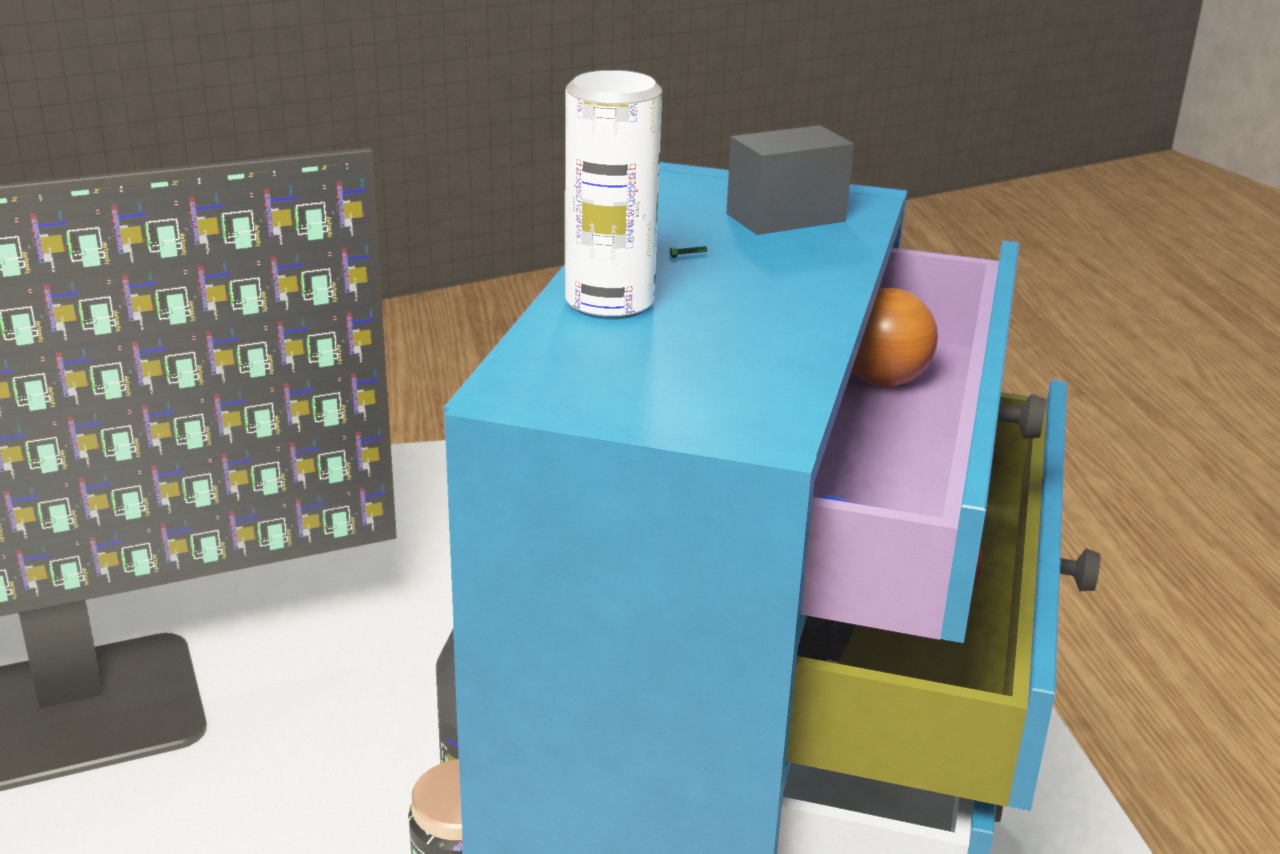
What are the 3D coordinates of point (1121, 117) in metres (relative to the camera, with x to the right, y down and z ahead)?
(1.559, -1.002, 4.726)

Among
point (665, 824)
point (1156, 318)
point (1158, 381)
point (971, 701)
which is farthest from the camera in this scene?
point (1156, 318)

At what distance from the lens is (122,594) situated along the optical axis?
58.80 inches

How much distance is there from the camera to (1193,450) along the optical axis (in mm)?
3096

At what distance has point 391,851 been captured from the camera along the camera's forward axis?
3.916ft

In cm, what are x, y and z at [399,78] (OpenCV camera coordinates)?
(-56.4, -81.8, 342.7)

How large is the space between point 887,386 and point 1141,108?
4.149m

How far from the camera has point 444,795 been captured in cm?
104.9

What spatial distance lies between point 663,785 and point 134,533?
0.643 m

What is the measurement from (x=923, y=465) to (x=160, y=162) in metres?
2.698

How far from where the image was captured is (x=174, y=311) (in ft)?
3.903

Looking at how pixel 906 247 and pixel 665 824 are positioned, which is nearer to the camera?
pixel 665 824

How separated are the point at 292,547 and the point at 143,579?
0.131 metres

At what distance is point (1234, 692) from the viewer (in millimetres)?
2387

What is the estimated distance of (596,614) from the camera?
778 mm

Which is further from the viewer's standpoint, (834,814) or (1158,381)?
(1158,381)

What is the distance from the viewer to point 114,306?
116.8cm

